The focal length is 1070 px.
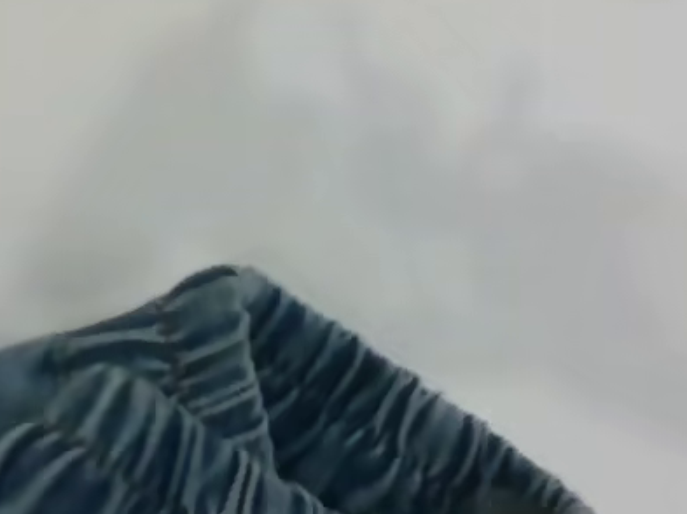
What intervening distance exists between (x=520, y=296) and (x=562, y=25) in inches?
5.26

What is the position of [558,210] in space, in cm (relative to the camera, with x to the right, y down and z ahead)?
(7.4, -1.6, 38.0)

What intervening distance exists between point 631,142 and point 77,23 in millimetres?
205

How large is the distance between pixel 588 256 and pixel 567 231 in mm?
11

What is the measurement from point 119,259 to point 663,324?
0.180 metres

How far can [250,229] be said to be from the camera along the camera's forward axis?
34.4 centimetres

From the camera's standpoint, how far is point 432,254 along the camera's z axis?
1.166 feet

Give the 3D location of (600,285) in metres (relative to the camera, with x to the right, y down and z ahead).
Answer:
(0.086, 0.010, 0.366)

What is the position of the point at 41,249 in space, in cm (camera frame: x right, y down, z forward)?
(-9.2, -0.2, 32.2)

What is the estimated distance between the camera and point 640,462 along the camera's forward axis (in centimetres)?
33.1

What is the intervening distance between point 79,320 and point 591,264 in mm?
172

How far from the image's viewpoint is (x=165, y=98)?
367 mm

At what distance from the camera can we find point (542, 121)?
15.84 inches

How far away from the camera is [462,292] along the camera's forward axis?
349 millimetres

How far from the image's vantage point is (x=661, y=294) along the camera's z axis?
37.1cm

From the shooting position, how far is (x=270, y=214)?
34.9 centimetres

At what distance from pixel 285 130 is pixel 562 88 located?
0.112m

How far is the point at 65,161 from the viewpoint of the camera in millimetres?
342
